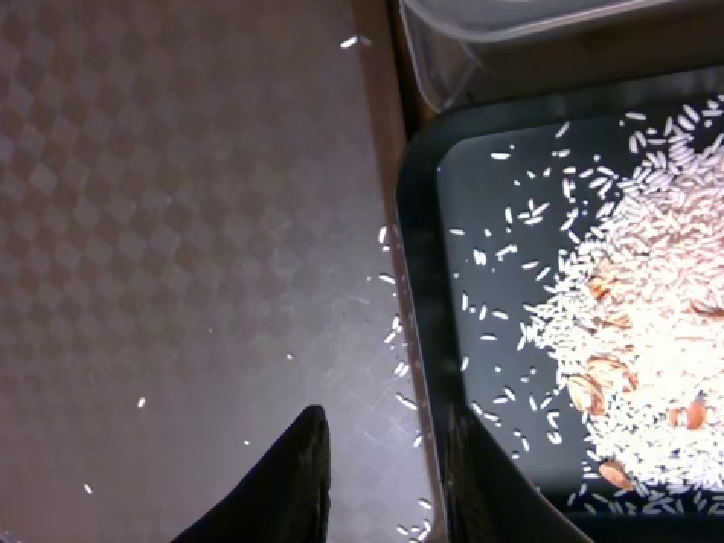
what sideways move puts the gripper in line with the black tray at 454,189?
Right 2.7 cm.
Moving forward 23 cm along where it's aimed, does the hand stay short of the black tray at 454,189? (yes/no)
No.
